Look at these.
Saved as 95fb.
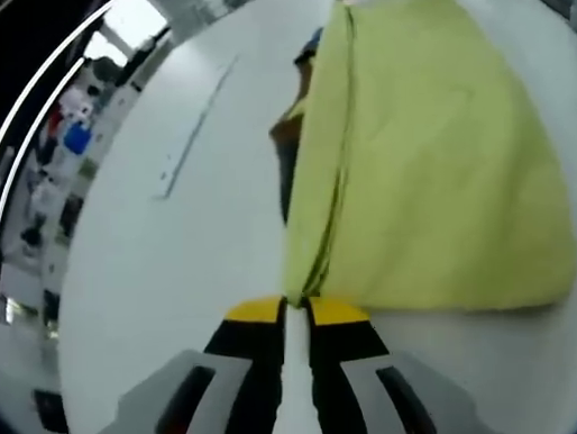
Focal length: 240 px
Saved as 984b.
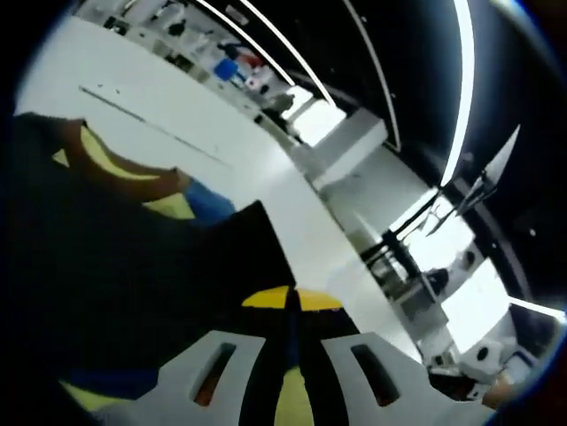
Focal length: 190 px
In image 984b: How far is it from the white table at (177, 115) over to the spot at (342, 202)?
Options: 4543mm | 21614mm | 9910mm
4543mm
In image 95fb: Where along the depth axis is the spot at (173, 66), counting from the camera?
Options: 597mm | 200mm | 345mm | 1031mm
597mm
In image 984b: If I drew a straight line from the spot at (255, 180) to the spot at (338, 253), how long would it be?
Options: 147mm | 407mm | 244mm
244mm
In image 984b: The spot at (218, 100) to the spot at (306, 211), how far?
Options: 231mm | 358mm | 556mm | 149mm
556mm
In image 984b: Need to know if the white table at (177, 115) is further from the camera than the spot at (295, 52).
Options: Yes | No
No
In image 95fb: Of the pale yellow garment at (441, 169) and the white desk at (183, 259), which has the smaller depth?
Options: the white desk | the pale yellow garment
the pale yellow garment
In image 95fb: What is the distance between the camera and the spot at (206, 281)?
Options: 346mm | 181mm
181mm
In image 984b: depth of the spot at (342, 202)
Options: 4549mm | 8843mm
4549mm
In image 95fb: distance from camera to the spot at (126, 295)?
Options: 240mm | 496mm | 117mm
240mm
